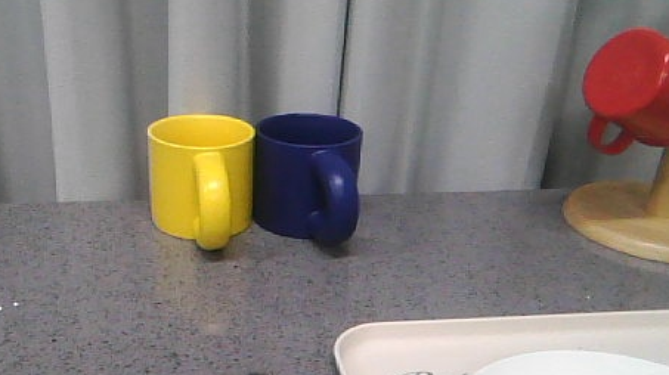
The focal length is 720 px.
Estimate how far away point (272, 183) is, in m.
0.588
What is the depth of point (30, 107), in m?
0.644
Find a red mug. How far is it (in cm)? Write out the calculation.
Location: (646, 84)
Edge pixels: (648, 30), (648, 143)
Apparent size = 143 - 30 = 113 px
Physical size ≈ 8.2 cm
Distance from the camera = focal length × physical size / apparent size = 720 × 8.2 / 113 = 52.2 cm
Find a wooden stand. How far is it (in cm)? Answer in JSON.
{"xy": [659, 222], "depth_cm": 60.9}
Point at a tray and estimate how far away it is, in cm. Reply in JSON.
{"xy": [403, 369], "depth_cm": 44.2}
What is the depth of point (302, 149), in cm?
55.8
